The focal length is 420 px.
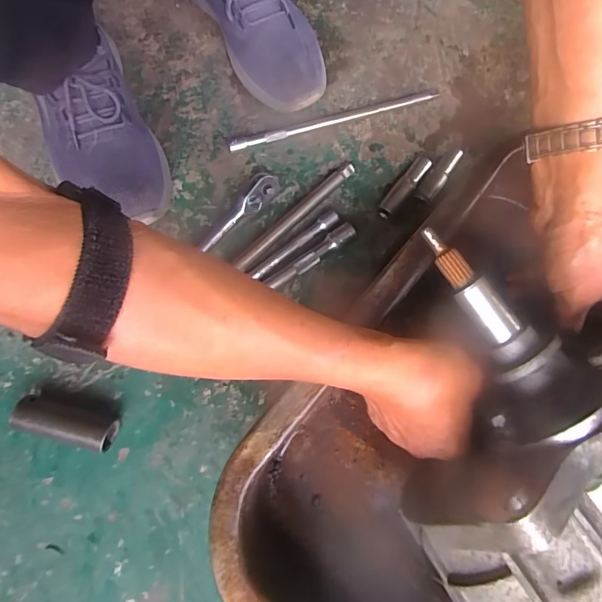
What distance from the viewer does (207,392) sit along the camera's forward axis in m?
0.405

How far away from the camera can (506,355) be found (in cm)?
28.9

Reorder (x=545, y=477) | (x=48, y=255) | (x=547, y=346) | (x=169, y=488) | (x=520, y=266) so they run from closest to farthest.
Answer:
(x=48, y=255)
(x=545, y=477)
(x=547, y=346)
(x=169, y=488)
(x=520, y=266)

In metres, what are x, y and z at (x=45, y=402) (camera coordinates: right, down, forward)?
(-0.212, 0.079, 0.382)

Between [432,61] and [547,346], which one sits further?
[432,61]

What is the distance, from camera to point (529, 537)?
0.731 feet

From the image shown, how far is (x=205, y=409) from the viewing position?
1.322ft

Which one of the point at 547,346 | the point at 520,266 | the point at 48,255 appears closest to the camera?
the point at 48,255

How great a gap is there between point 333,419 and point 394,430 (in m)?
0.095

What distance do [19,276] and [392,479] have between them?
33.1 cm

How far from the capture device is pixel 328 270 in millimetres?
427

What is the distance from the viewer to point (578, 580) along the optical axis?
0.246 meters

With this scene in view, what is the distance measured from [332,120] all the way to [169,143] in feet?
0.605

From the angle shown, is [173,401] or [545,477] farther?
[173,401]

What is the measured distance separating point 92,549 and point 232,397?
0.490 feet

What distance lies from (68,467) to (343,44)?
20.36 inches

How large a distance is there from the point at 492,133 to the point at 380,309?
0.287 m

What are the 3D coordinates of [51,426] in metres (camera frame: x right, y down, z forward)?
(-0.198, 0.095, 0.369)

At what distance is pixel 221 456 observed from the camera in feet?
1.298

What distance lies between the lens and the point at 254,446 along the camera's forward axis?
0.986ft

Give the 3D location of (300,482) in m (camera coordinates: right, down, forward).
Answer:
(0.001, 0.149, 0.392)

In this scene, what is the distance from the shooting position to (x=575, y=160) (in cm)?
24.4

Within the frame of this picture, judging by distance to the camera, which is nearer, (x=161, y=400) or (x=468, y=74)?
(x=161, y=400)
